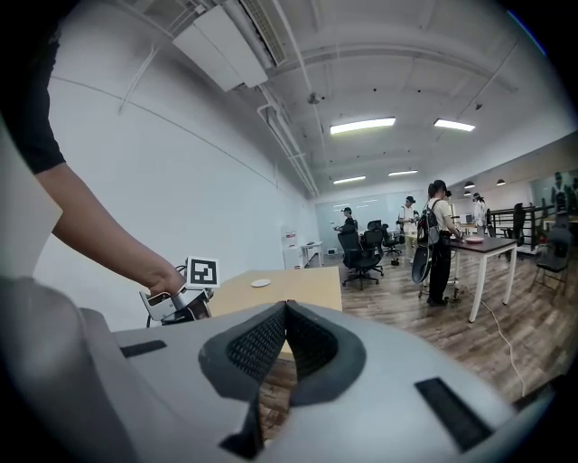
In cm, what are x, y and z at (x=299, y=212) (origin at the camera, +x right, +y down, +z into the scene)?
(27.6, -57.9, 384.0)

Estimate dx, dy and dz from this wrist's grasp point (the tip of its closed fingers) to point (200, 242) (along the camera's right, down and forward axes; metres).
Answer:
(-0.688, 0.028, 0.840)

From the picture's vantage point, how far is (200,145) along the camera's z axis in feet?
3.138

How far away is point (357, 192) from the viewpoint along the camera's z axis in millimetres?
4873

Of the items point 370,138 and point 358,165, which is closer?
point 370,138

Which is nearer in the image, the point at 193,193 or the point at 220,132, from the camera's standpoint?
the point at 193,193

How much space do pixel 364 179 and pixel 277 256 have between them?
15.368 feet

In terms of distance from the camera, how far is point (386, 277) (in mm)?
2240

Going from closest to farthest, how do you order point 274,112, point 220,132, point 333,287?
1. point 333,287
2. point 220,132
3. point 274,112

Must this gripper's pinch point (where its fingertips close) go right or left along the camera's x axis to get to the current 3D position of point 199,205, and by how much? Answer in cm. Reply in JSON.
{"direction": "left", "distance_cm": 71.6}

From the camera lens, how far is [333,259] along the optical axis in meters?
4.304

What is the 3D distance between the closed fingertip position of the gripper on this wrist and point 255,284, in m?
0.954

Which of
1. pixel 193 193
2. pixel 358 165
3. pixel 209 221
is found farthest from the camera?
pixel 358 165

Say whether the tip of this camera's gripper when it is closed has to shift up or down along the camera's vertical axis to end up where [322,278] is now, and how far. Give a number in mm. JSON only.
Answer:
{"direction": "down", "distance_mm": 287}

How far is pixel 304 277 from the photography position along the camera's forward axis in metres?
1.052

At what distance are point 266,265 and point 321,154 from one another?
3.845 metres

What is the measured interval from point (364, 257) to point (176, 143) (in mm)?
3075

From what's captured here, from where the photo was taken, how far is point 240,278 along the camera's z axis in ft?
3.821

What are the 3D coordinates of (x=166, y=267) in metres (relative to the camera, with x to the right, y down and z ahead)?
(-0.217, 0.061, 0.189)

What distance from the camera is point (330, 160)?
4.404 meters

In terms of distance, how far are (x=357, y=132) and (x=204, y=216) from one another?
399.1 cm

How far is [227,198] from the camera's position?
4.225ft

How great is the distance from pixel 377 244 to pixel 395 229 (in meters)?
3.180

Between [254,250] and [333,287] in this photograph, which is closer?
[333,287]

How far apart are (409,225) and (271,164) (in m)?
3.328

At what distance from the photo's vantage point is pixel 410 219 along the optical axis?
2516 mm

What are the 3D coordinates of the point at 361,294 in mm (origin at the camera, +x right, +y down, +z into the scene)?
(1109, 954, 1856)
